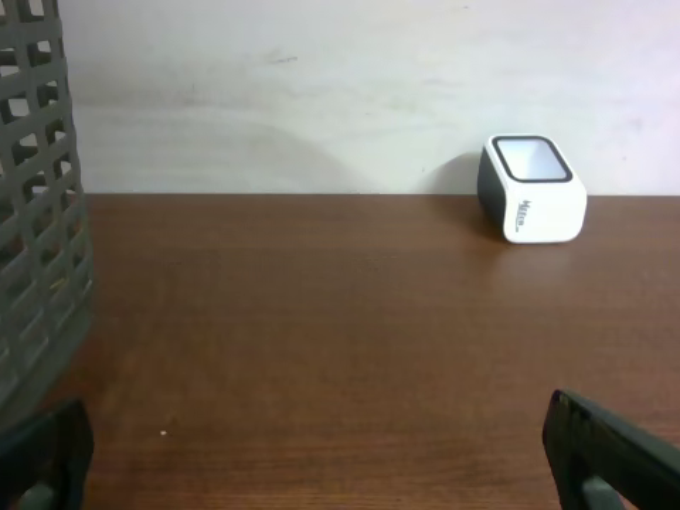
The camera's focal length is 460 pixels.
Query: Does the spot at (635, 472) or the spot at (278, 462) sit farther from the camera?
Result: spot at (278, 462)
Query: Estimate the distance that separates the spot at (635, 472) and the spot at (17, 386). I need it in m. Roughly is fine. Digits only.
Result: 0.31
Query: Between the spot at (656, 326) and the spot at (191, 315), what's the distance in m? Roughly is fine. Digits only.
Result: 0.40
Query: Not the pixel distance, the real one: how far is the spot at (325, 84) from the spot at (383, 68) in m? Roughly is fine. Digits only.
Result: 0.07
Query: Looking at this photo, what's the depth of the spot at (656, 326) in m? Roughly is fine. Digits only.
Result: 0.40
